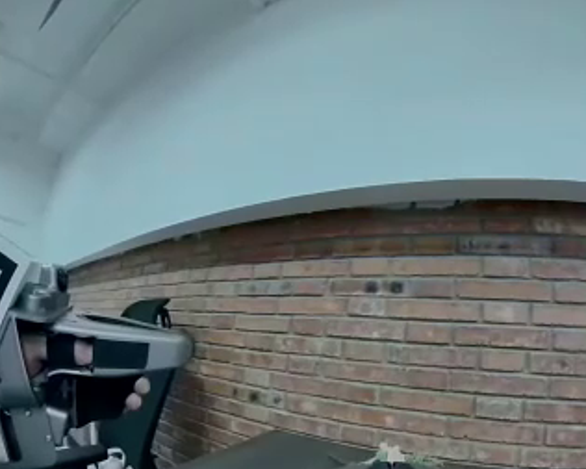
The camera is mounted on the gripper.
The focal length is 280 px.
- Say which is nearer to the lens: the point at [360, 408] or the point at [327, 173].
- the point at [360, 408]
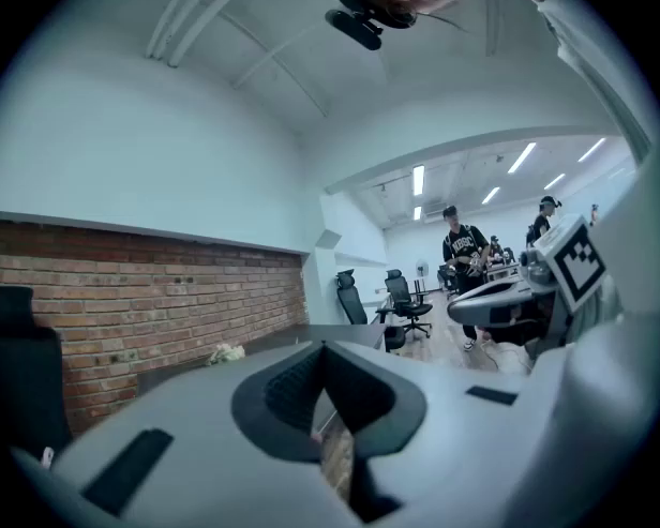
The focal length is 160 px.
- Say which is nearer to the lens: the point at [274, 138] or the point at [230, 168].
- the point at [230, 168]
